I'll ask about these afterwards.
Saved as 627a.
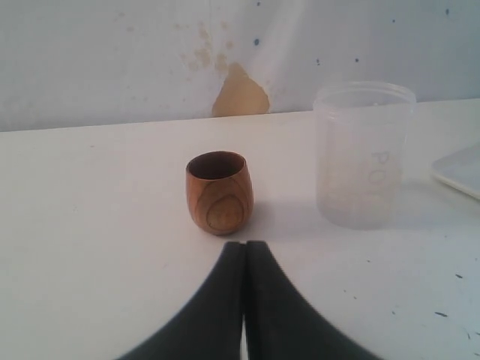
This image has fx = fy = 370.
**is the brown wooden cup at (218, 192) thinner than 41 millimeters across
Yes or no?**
no

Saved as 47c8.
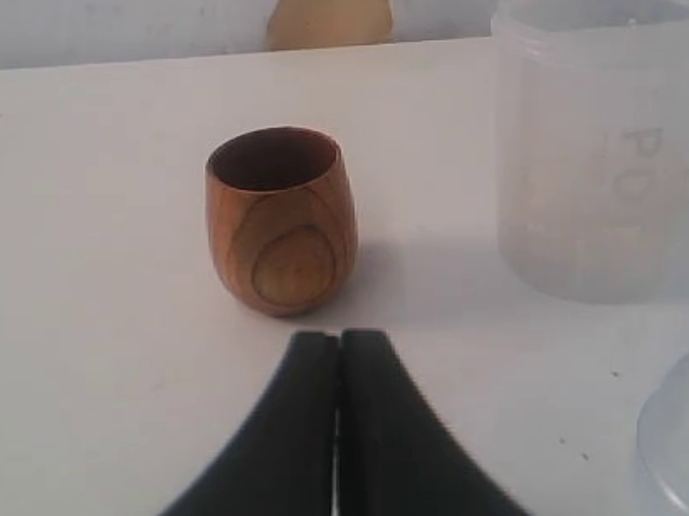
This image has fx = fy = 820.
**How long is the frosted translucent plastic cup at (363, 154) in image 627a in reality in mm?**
163 millimeters

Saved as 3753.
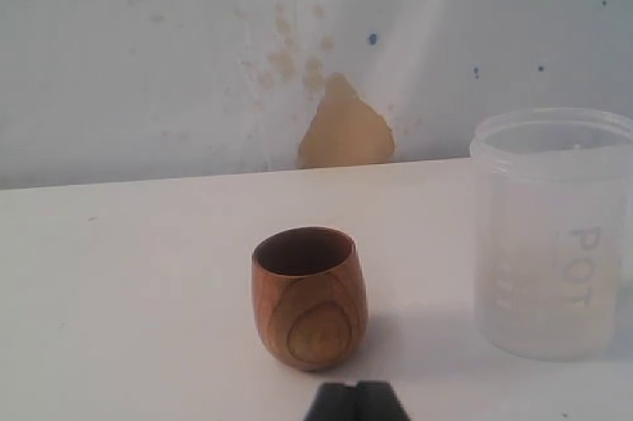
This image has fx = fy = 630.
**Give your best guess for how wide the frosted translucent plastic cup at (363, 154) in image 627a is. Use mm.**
85 millimeters

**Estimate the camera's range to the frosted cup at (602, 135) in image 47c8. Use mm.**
360 millimeters

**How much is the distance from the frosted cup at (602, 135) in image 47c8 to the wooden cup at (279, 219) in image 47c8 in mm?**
146 millimeters

